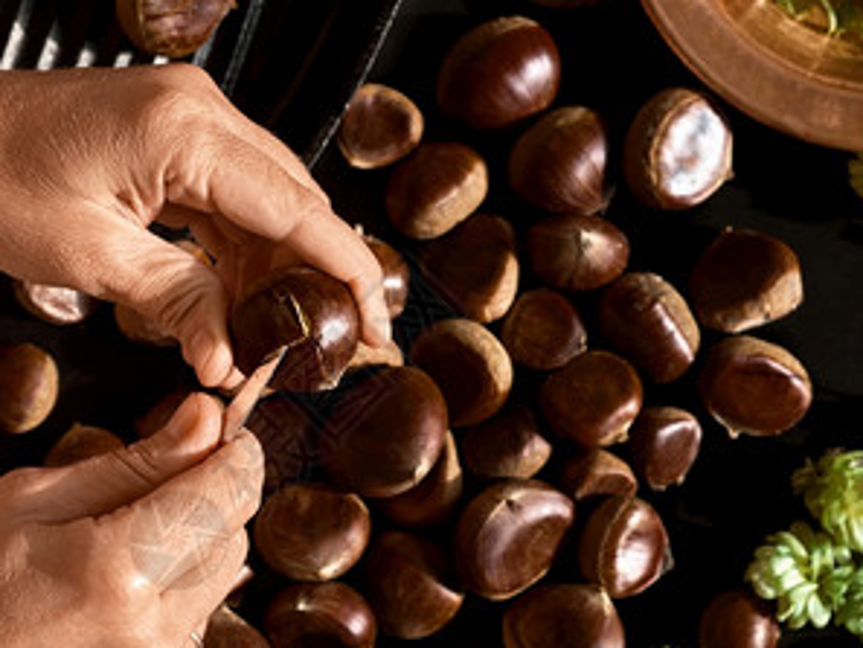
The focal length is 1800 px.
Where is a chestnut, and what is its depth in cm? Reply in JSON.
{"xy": [385, 431], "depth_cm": 39.2}
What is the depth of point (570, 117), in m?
0.406
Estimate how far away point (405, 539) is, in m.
0.408
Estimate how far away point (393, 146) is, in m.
0.408
